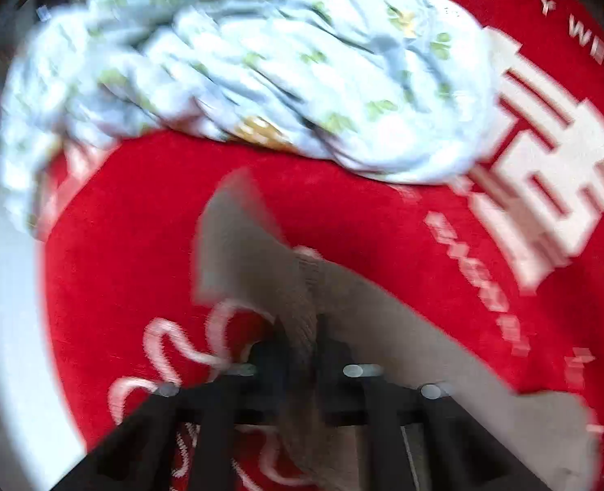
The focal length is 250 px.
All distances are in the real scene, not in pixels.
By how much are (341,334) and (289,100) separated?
14.8 centimetres

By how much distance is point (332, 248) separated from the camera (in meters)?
0.141

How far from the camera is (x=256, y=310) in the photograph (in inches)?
4.40

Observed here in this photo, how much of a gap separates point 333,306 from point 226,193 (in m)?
0.087

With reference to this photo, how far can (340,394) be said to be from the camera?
7.0 centimetres

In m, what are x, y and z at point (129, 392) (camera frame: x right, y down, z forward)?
(-0.077, 0.064, 0.078)

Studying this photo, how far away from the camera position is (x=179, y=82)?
134mm

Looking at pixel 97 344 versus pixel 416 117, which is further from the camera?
pixel 416 117

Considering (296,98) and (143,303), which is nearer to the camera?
(143,303)

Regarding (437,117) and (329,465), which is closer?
(329,465)

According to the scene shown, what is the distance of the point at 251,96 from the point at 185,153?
0.194ft

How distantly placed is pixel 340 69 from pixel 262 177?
0.339 ft

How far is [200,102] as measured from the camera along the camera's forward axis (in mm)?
144

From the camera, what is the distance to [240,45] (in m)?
0.141

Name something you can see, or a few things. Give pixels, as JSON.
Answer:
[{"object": "sweater", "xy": [299, 289]}]

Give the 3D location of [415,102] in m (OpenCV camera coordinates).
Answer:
(0.092, -0.118, 0.166)

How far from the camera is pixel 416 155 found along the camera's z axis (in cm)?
17.9

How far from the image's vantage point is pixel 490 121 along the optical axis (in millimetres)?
179
